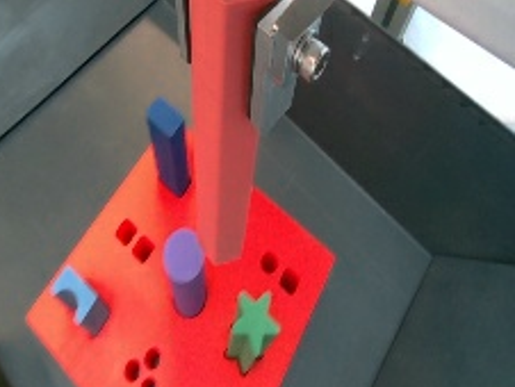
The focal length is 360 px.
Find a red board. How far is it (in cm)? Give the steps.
Position in the image: (149, 367)
Endpoints: (67, 259), (291, 357)
Span in pixels = √((291 − 67)² + (357 − 259)²) = 244 px
Physical span ≈ 24.0 cm
Distance from the camera = focal length × physical span / span in pixels = 360 × 24.0 / 244 = 35.4 cm
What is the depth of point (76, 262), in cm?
37.4
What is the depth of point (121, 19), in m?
0.560
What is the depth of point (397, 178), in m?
0.420
